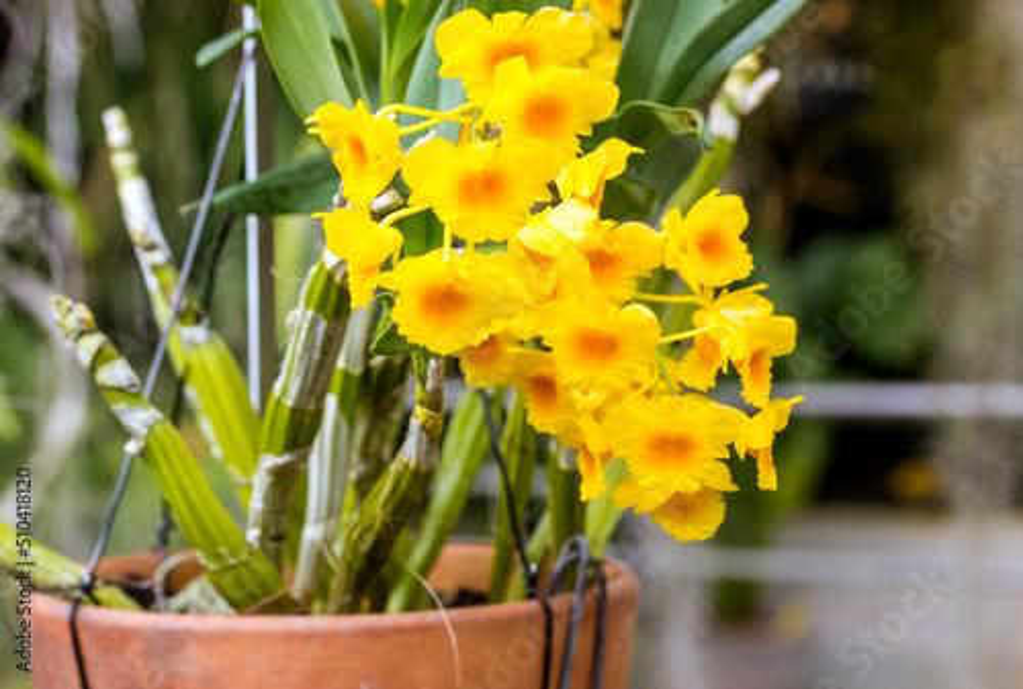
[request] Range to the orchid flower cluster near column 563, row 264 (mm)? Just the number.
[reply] 440
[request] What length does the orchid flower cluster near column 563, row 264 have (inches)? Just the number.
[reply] 6.5
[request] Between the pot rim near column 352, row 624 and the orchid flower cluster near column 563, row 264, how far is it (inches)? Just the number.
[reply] 5.4
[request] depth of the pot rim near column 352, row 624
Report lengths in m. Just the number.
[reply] 0.487
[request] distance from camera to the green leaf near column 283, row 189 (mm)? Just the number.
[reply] 522
